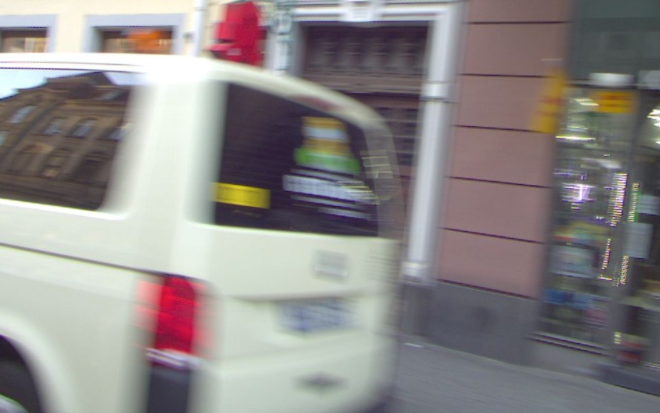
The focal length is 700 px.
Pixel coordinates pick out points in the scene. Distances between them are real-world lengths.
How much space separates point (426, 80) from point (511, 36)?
1124 mm

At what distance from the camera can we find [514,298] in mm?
6411

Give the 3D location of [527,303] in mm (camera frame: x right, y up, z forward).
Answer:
(1801, -842, 6342)

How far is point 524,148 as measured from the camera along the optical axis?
6.43 meters

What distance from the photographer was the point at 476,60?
6.71 m

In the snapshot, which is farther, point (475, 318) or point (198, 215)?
point (475, 318)

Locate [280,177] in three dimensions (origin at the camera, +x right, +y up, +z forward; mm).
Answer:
(-187, 108, 2707)

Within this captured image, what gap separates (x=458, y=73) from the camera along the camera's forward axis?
279 inches

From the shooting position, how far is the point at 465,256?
6684 mm

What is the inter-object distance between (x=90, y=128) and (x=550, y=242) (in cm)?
401

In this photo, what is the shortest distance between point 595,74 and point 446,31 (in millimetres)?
1617

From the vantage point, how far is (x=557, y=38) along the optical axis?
630cm

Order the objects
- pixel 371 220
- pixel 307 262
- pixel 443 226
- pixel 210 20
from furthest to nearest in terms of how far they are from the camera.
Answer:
pixel 210 20
pixel 443 226
pixel 371 220
pixel 307 262

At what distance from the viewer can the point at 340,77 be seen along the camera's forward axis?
7961 mm

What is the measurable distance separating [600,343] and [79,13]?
8182mm

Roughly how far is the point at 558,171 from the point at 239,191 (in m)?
4.39

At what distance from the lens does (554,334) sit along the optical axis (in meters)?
6.89

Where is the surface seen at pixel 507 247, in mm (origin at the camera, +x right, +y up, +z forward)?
(1649, -368, 6473)

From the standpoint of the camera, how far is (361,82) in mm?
7795

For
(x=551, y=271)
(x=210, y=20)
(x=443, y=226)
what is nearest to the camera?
(x=551, y=271)

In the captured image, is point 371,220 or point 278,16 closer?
point 371,220

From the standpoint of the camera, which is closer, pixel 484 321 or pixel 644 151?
pixel 644 151

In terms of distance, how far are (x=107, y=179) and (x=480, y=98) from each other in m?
4.70
